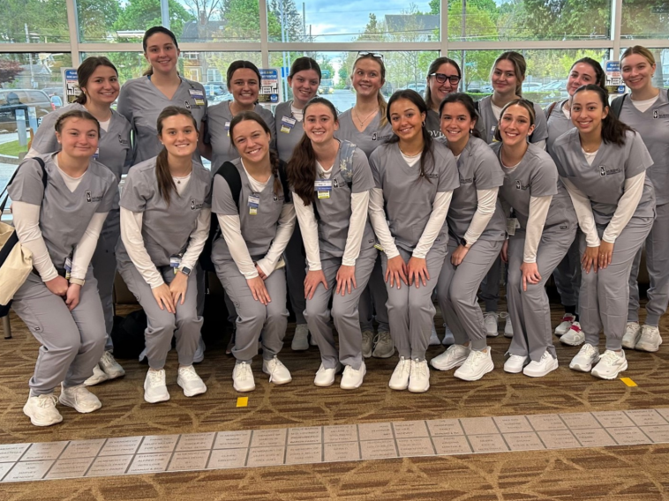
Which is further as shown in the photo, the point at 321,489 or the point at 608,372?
the point at 608,372

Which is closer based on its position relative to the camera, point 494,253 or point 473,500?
point 473,500

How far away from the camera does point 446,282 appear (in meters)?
3.14

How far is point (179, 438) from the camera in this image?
8.87 feet

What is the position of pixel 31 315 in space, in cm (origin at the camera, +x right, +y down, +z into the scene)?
(-138, 29, 289)

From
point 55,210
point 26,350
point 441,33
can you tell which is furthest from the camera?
point 441,33

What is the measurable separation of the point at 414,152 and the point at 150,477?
184cm

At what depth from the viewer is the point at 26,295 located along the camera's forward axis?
2.90 metres

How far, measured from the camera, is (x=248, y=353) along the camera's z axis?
125 inches

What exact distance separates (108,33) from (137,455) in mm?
4117

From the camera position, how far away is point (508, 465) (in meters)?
2.34

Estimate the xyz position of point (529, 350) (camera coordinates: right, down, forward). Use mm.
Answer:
(1044, 534, 3193)

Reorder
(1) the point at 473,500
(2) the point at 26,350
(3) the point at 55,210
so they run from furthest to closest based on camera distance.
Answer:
(2) the point at 26,350
(3) the point at 55,210
(1) the point at 473,500

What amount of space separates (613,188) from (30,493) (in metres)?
2.87

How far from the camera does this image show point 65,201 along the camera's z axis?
289 cm

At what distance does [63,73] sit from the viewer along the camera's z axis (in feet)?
18.0

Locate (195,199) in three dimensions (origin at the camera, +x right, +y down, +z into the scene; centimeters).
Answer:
(-67, -25, 301)

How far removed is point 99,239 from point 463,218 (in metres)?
1.90

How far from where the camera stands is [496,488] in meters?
2.21

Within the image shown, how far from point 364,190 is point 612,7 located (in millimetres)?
3922

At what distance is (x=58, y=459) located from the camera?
8.50 ft

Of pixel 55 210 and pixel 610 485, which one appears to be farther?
pixel 55 210

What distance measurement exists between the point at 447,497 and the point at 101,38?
4.90 metres
